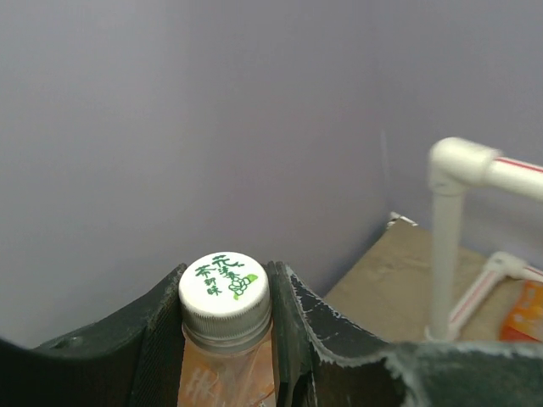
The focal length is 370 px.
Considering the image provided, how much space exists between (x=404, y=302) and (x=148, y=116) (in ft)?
1.67

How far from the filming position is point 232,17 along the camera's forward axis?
0.40m

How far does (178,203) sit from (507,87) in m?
0.42

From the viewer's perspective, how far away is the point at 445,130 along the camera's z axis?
55.7cm

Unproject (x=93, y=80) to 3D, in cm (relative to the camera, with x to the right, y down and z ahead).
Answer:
(-16.7, -11.5, 33.5)

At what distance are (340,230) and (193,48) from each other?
433 millimetres

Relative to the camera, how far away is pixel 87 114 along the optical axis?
343mm

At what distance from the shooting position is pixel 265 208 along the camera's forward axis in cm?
54.8

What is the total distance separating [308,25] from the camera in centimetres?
46.3

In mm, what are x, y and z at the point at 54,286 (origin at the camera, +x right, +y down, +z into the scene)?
(-239, 91, 389)

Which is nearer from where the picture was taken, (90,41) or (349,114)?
(90,41)

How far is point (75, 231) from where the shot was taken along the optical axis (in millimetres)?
380

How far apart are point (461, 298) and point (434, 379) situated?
64.3 cm

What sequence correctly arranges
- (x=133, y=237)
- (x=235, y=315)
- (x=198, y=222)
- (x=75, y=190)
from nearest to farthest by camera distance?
(x=235, y=315), (x=75, y=190), (x=133, y=237), (x=198, y=222)

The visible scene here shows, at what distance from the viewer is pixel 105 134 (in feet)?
1.18

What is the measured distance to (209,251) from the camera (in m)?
0.51

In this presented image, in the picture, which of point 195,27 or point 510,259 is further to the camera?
point 510,259
